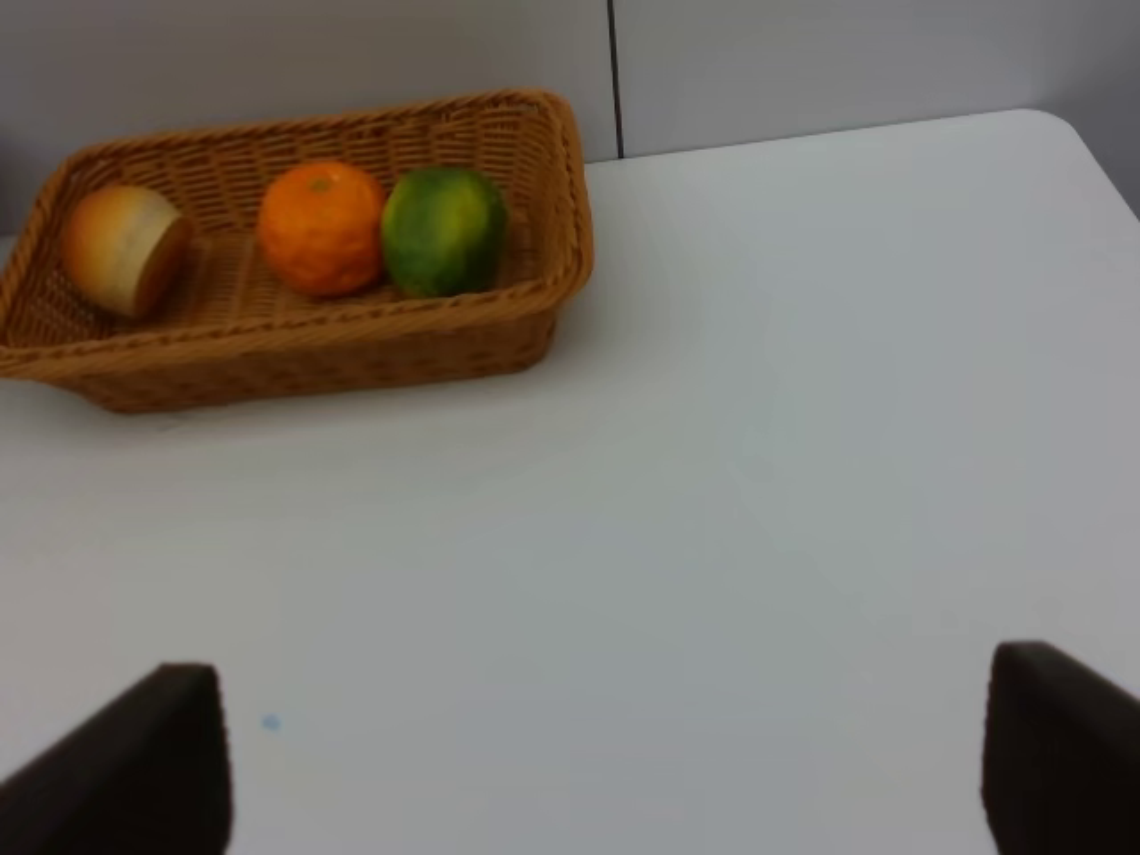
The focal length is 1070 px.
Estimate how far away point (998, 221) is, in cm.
60.4
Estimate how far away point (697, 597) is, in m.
0.451
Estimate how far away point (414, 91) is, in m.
0.661
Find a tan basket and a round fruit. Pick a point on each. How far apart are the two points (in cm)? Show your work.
Tan basket: at (232, 337), depth: about 50.2 cm
Round fruit: at (317, 221), depth: about 56.6 cm
Gap in the image plane: about 7.1 cm
Depth gap = 56.6 - 50.2 = 6.4 cm
Total distance = sqrt(gap in the image plane^2 + depth gap^2) = sqrt(7.1^2 + 6.4^2) = 9.6 cm
